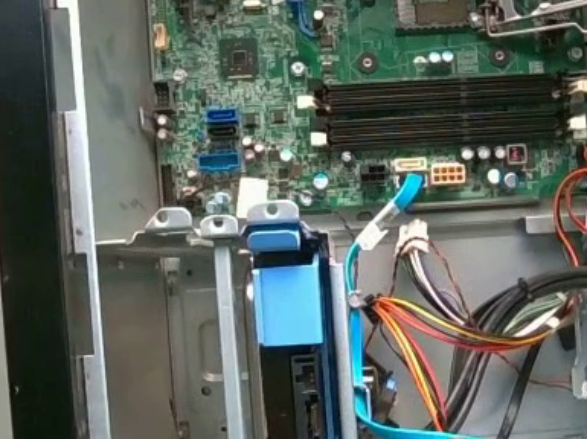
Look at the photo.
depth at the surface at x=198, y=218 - 0.350 metres
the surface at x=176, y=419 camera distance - 0.347 metres
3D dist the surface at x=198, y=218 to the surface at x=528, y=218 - 0.188 metres
